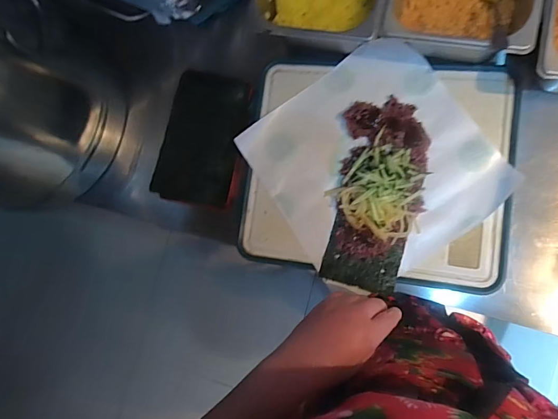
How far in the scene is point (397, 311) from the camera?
40.2 cm

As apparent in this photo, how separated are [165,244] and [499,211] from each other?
47.83 inches

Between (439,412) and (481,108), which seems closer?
(439,412)

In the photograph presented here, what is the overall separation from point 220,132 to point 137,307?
1.098m

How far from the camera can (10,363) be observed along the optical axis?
123.7 cm

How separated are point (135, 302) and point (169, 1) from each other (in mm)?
1187

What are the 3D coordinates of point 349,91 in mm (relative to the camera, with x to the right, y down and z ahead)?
(101, -169, 522)

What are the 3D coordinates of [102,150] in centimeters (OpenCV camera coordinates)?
(-28.4, -9.6, 62.6)

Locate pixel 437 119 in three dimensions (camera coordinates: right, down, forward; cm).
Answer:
(21.8, -12.4, 49.0)

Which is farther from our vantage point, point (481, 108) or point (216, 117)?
point (216, 117)

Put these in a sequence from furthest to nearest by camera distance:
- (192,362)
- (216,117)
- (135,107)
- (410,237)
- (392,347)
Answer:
(192,362) > (135,107) > (216,117) > (410,237) > (392,347)

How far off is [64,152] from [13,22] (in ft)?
0.858

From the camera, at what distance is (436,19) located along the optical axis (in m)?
0.488

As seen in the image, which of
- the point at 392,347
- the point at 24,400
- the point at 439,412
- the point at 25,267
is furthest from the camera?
the point at 24,400

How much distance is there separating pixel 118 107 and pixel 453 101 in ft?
1.723

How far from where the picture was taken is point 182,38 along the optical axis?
0.668m

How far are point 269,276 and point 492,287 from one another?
110.6 cm

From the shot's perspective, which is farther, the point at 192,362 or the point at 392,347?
the point at 192,362

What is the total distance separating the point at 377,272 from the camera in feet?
1.595

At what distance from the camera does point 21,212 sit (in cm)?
103.8

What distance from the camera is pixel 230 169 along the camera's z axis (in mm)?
568

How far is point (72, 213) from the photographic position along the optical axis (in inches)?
43.25

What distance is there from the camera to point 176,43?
67.0cm
